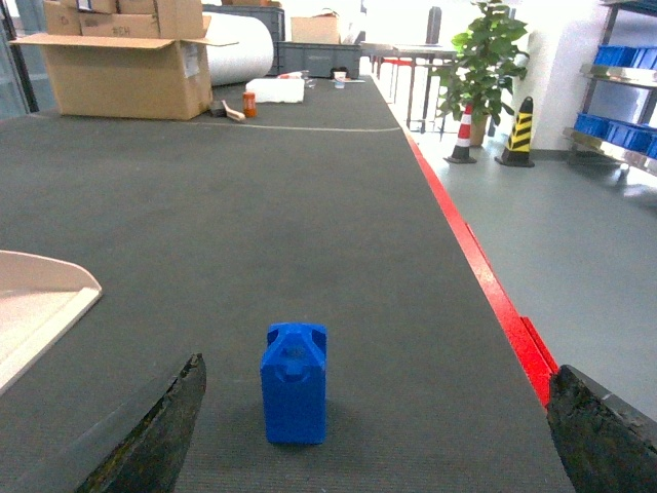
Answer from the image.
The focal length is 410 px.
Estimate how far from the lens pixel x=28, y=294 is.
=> 0.485 m
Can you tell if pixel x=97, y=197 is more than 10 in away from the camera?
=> Yes
